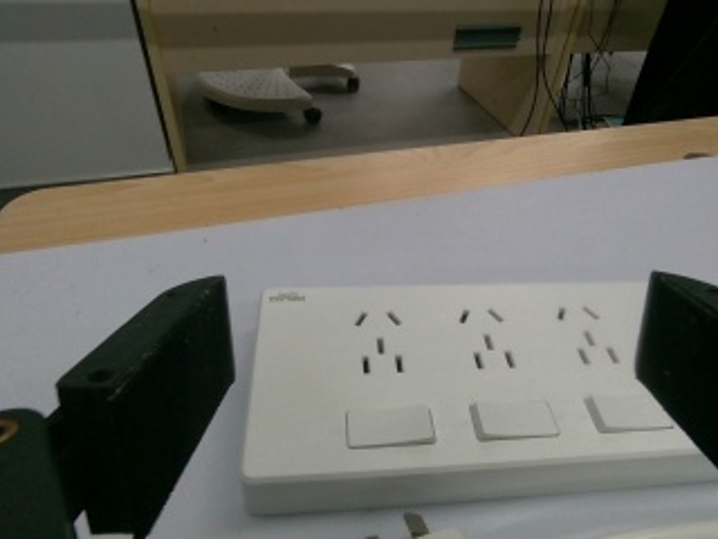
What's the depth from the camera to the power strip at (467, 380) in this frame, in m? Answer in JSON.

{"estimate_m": 0.182}

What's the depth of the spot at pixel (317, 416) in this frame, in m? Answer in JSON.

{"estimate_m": 0.170}

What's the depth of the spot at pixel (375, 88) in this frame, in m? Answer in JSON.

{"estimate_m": 2.029}

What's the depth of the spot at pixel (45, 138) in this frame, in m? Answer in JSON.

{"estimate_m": 1.193}

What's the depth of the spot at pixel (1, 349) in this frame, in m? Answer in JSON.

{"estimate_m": 0.216}

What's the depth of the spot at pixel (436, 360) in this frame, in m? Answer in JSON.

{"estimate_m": 0.189}

